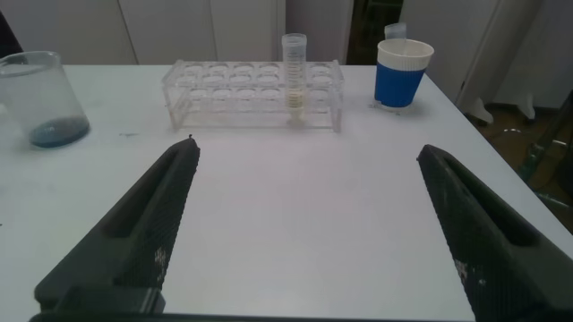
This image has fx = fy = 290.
Prompt: What depth does the camera see pixel (246, 198) at, in mm?
Response: approximately 316 millimetres

Prompt: In the actual world, pixel (244, 34) is how far from pixel (186, 80), in mm?
Response: approximately 863 millimetres

Prompt: what's the real distance pixel (136, 51) to pixel (309, 73)
(Unit: mm)
Response: approximately 1290 millimetres

Prompt: How far is pixel (547, 213) from where the picture was taken, in mm?
Response: approximately 300 millimetres

